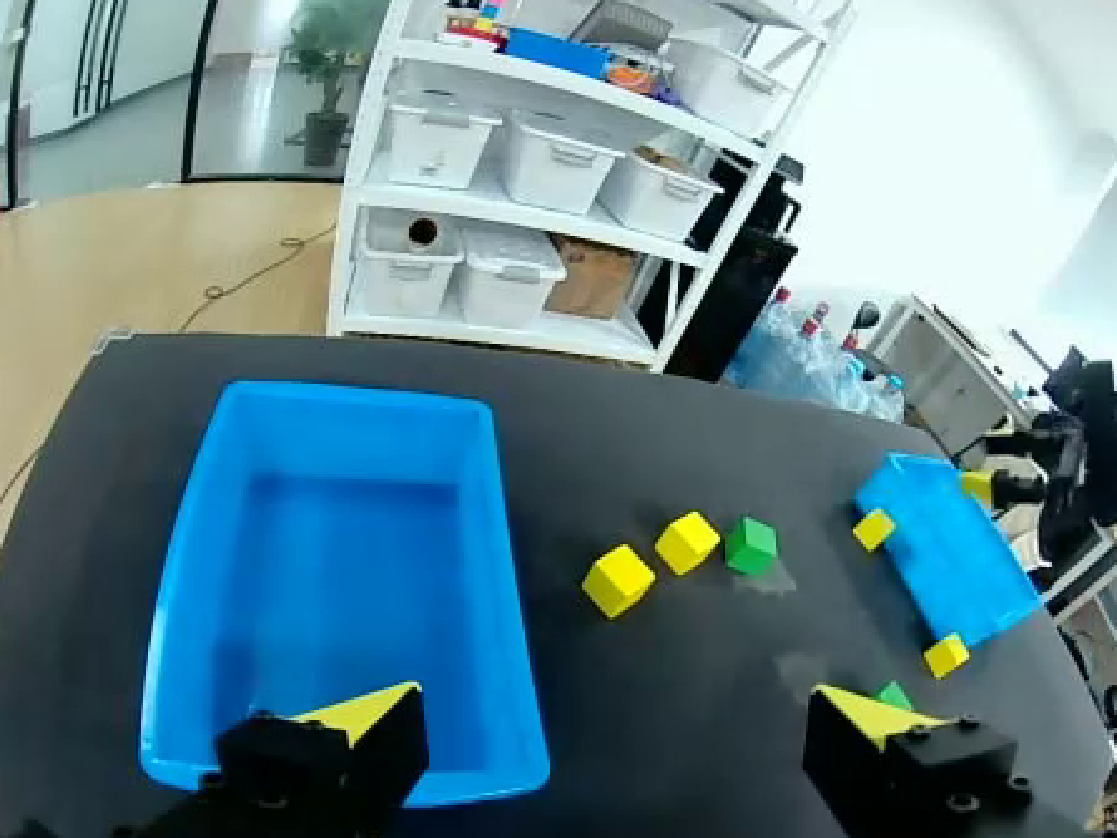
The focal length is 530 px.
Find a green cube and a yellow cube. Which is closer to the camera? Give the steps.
Green cube: at (749, 550), depth: about 38.8 cm
Yellow cube: at (621, 578), depth: about 32.9 cm
Compare the depths: 32.9 < 38.8
Closer to the camera: yellow cube
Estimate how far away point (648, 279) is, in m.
2.019
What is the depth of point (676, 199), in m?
1.382
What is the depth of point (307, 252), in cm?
175.4
